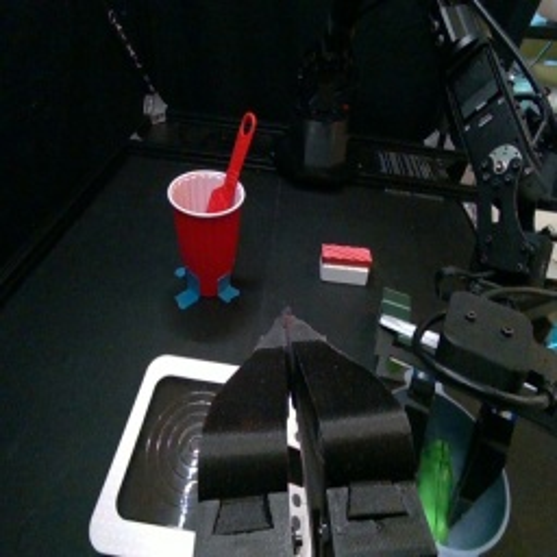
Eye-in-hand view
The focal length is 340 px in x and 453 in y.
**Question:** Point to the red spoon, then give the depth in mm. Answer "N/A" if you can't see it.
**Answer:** x=229, y=188, 470 millimetres

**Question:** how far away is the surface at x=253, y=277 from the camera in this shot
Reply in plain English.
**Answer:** The surface at x=253, y=277 has a depth from the camera of 531 millimetres.

